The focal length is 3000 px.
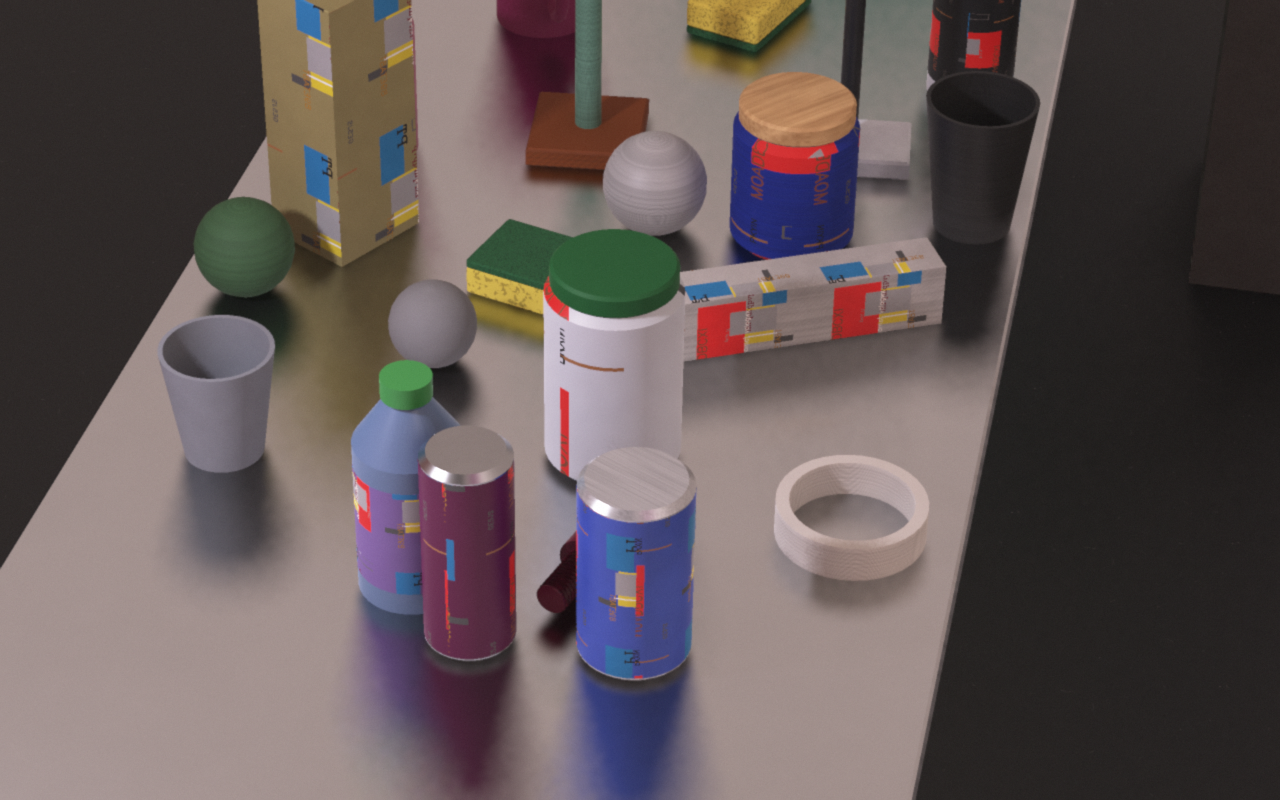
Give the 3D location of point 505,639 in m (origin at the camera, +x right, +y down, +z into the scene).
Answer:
(-0.077, 0.136, 1.707)

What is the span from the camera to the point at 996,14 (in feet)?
7.13

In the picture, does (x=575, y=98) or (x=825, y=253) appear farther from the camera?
(x=575, y=98)

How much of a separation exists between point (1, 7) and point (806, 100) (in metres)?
2.13

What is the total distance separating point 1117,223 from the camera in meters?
3.51

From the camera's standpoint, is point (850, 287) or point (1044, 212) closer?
point (850, 287)

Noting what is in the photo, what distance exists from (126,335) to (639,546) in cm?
176.0

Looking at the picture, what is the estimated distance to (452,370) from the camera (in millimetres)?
1940

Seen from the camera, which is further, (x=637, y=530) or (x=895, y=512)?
(x=895, y=512)

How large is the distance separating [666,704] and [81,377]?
1678 millimetres

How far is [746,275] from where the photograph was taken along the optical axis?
6.399 feet

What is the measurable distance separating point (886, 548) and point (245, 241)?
0.49 metres

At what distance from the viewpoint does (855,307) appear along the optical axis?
196.3 centimetres

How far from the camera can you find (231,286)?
6.478ft

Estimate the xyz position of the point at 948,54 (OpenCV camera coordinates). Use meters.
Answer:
(0.226, -0.254, 2.199)

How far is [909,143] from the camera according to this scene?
2.15 metres

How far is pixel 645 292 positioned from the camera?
69.36 inches
